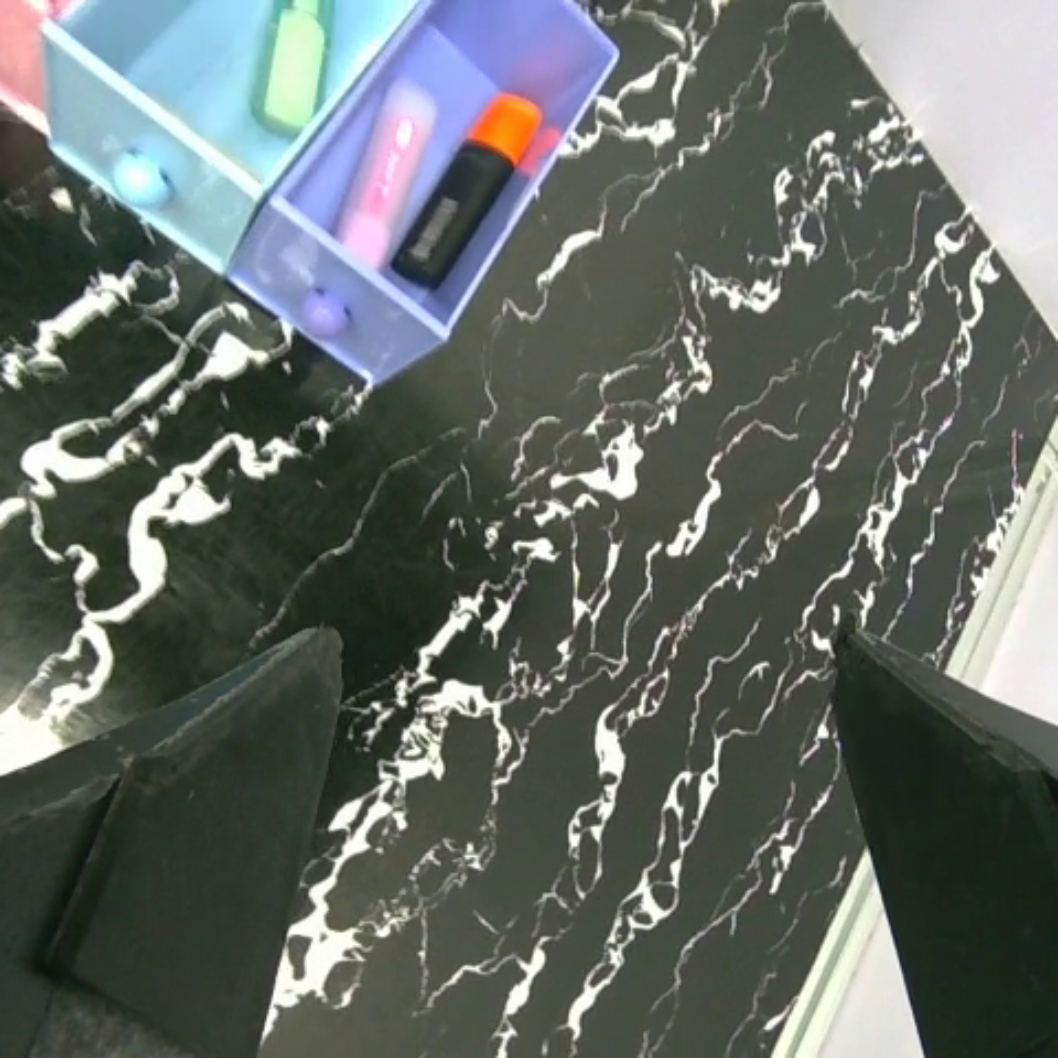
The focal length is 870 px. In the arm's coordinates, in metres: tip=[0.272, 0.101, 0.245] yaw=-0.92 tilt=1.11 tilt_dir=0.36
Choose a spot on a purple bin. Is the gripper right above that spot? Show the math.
Purple bin: at (466, 49)
Where the gripper would land: (299, 670)
Offset right in the picture ≈ 0.057 m
Offset up in the picture ≈ 0.289 m
Picture right, in the arm's axes = (cos(yaw), sin(yaw)) = (cos(-0.92), sin(-0.92)) = (0.606, -0.796)
Picture up, in the arm's axes = (-sin(yaw), cos(yaw)) = (0.796, 0.606)
Move = offset right * picture right + offset up * picture up = 0.057 * (0.606, -0.796) + 0.289 * (0.796, 0.606) = (0.265, 0.130) m
Goal = tip + move = (0.272, 0.101) + (0.265, 0.130) = (0.537, 0.231) m
Distance to move = sqrt(0.265^2 + 0.130^2) = 0.295 m
Lined up (within 0.02 m)? 0.295 >= 0.02, so no
